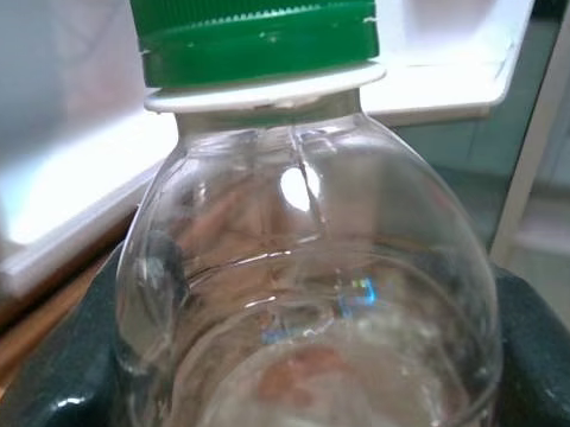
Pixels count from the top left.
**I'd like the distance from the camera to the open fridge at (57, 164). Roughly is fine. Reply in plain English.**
The picture puts the open fridge at (57, 164) at a depth of 18 in.

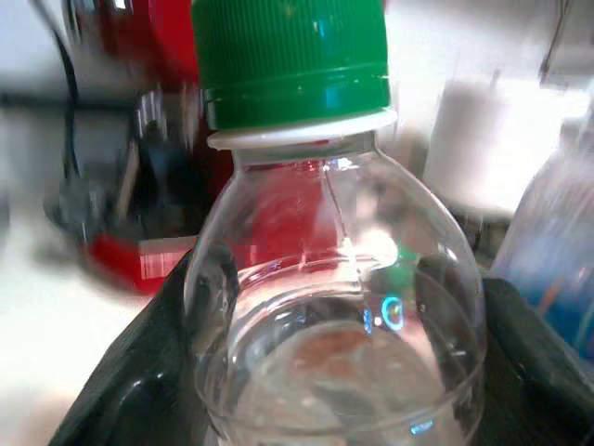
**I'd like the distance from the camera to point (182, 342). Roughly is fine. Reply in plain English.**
The picture puts point (182, 342) at a depth of 3 in.

